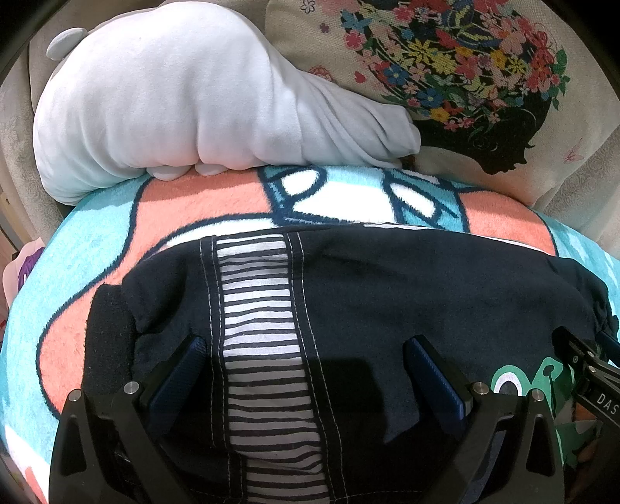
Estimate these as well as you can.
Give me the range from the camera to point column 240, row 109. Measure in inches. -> Somewhere near 5.0 in.
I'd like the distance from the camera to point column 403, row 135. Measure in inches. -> 6.0 in from the camera.
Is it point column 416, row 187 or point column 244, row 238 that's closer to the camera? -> Point column 244, row 238 is nearer.
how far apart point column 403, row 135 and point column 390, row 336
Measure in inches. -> They're about 5.7 in apart.
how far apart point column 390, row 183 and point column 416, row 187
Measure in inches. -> It comes to 0.9 in.
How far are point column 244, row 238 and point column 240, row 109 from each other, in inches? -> Looks like 3.7 in.
